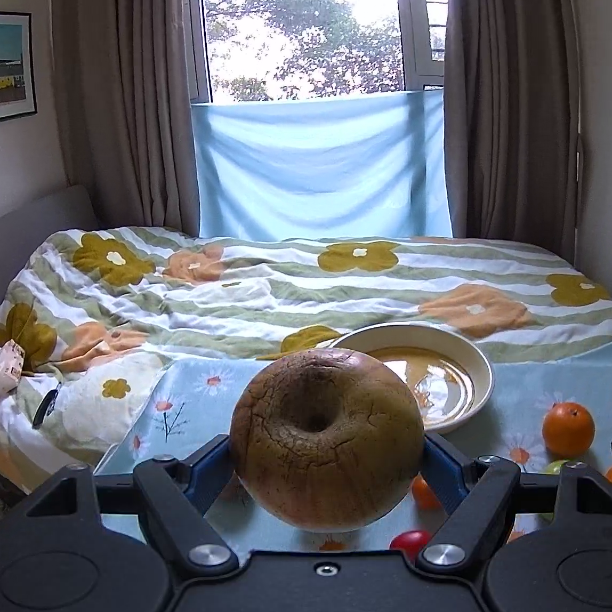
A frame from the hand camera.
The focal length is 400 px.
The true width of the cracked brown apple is 6.4 centimetres.
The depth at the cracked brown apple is 11.7 centimetres.
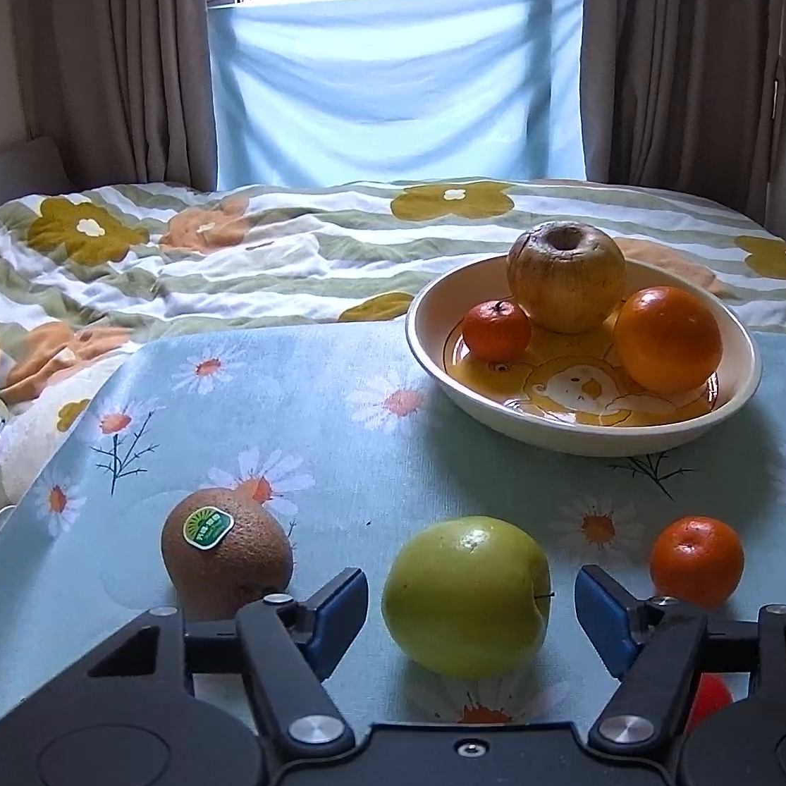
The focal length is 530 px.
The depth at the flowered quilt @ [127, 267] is 86.9 centimetres.
